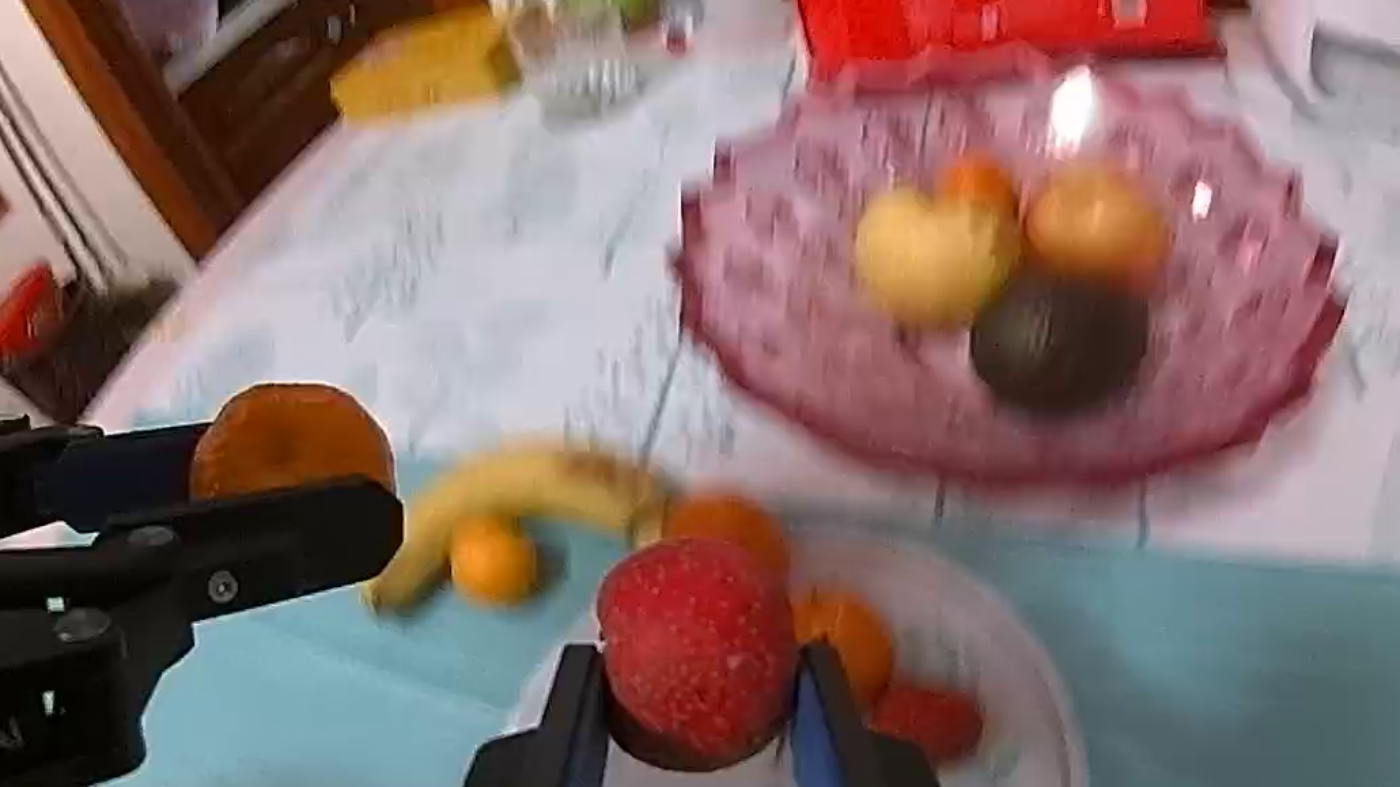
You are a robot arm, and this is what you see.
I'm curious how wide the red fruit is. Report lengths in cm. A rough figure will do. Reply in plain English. Just about 3cm.
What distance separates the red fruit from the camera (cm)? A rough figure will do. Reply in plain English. I'd say 11cm.
